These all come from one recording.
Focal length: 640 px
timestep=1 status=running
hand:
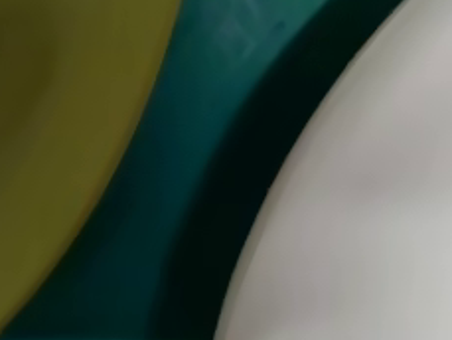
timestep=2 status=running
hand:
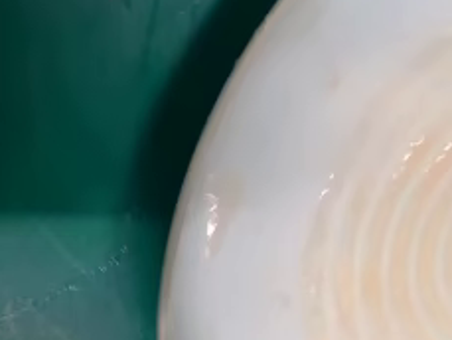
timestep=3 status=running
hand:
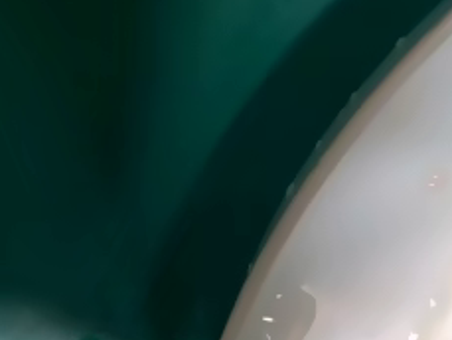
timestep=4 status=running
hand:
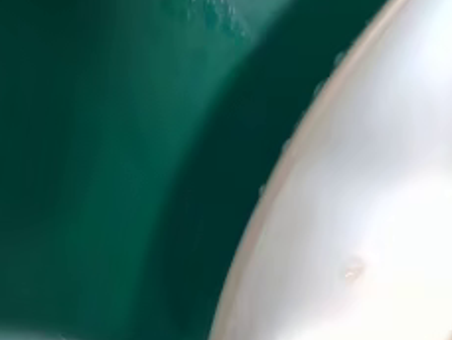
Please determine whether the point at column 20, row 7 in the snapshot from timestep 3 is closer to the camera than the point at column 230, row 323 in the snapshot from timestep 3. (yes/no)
yes
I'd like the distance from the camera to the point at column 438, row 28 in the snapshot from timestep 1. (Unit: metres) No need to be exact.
about 0.10m
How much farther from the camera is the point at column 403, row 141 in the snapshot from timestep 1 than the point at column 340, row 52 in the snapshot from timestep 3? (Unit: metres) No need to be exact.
0.02m
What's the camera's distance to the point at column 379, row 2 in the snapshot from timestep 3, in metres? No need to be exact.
about 0.08m
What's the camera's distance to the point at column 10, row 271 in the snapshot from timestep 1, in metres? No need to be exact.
about 0.09m
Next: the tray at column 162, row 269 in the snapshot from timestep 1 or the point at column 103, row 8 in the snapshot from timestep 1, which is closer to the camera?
the point at column 103, row 8 in the snapshot from timestep 1
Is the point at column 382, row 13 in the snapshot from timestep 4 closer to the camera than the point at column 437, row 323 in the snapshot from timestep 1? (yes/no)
yes
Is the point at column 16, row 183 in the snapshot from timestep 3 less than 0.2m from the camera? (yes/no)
yes
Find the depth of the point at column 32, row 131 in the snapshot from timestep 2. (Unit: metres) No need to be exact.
about 0.11m
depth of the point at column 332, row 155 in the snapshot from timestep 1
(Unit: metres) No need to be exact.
about 0.10m
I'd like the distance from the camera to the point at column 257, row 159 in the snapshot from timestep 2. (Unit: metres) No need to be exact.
about 0.12m
